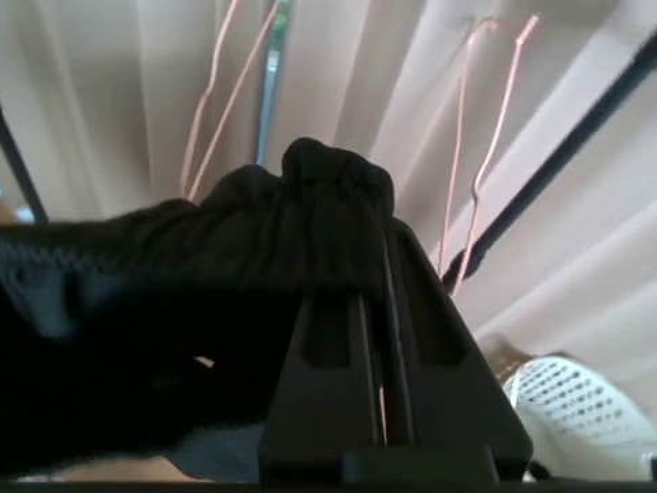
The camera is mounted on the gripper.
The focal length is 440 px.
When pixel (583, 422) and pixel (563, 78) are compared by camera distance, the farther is pixel (583, 422).
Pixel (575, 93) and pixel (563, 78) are 4.0 centimetres apart.
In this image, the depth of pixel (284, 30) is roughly 61.6 centimetres.
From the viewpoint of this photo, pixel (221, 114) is 82.6 centimetres away.
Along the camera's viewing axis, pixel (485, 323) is 104.7 centimetres out.
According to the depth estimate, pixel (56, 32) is 76.9 centimetres from the camera.
